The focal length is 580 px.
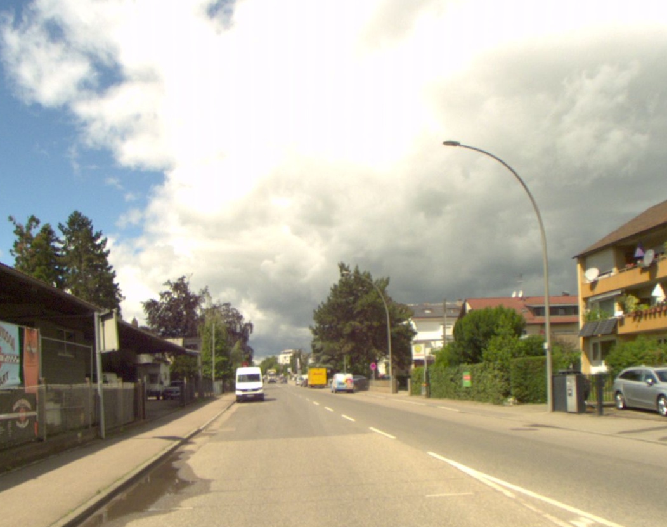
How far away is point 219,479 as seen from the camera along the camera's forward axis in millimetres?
9221

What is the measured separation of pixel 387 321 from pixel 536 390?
30201 mm

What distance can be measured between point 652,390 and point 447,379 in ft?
49.7

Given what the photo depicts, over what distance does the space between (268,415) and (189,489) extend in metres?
17.2

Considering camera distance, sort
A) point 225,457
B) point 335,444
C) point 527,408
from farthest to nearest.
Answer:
1. point 527,408
2. point 335,444
3. point 225,457

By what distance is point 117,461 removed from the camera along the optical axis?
35.6 ft

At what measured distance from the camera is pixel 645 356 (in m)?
31.4

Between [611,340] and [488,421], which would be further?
[611,340]

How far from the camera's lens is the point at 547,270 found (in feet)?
71.7

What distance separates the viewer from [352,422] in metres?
19.7

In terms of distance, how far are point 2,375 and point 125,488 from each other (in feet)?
15.9

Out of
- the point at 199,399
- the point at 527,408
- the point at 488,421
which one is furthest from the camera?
the point at 199,399

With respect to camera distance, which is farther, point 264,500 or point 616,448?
point 616,448

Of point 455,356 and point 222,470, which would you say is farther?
point 455,356

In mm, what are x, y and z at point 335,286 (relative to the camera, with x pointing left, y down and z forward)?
(59, 2419, 56782)

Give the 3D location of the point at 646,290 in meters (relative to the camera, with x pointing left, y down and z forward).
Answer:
(-18.87, 1.92, 37.75)

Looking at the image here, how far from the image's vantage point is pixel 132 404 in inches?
698

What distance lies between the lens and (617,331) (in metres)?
37.4

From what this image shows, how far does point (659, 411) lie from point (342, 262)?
4302 cm

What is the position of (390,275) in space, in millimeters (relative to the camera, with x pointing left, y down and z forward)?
(-5369, 1450, 58919)

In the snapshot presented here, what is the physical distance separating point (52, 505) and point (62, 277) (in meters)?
63.7

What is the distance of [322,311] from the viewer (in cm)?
5863

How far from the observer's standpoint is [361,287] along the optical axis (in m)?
58.5
